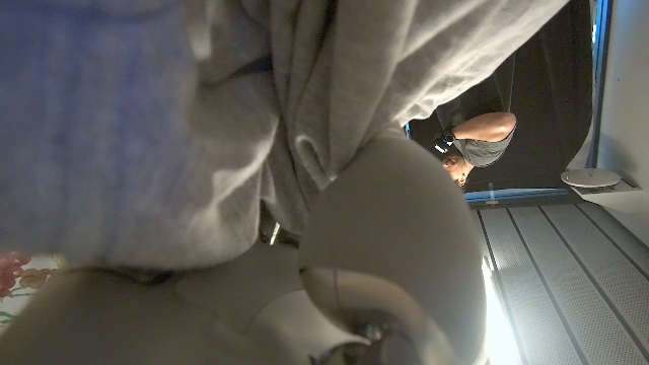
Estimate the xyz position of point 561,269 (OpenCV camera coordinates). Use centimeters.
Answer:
(146.9, 45.7, 137.2)

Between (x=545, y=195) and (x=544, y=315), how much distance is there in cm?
95.4

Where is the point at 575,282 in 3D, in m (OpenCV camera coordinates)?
(1.466, 0.500, 1.294)

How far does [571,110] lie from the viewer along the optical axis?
4.555ft

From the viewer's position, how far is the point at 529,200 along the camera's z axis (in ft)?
5.983

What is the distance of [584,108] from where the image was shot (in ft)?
4.458

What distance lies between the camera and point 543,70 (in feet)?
4.394

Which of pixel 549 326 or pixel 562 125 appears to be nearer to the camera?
pixel 549 326

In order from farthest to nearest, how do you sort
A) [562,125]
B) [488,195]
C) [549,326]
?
[488,195] > [562,125] > [549,326]

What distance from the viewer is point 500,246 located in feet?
5.333

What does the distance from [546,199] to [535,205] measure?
7.9cm

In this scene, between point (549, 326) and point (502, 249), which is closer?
point (549, 326)

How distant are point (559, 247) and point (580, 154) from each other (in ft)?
1.897

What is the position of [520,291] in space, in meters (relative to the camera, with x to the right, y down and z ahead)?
(1.198, 0.571, 1.345)

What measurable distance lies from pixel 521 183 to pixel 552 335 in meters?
1.049

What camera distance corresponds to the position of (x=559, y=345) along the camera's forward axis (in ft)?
3.611

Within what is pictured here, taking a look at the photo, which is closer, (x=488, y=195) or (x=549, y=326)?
(x=549, y=326)

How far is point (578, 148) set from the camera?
1480 millimetres

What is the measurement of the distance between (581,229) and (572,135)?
59.3 centimetres

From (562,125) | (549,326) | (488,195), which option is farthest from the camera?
(488,195)

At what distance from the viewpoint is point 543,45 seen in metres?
1.282

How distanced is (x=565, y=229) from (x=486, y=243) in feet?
1.596

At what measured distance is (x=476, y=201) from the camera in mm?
1979
